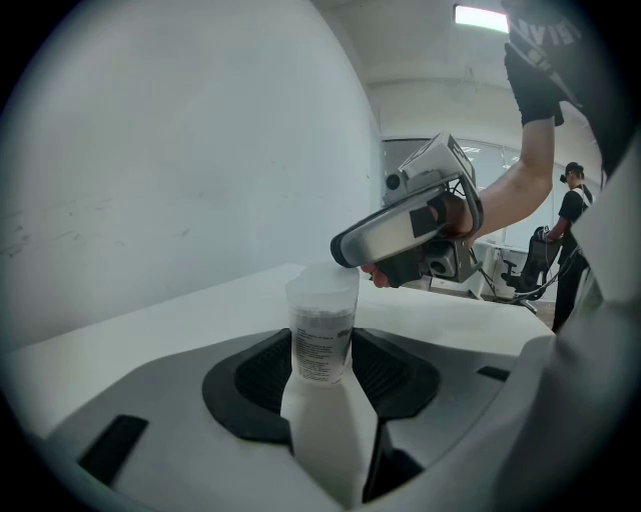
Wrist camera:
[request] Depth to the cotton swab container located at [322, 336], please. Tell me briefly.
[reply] Its depth is about 3 inches.
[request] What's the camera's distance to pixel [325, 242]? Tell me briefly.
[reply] About 31 inches from the camera.
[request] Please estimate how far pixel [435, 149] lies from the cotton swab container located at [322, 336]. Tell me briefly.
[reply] I get 7 inches.
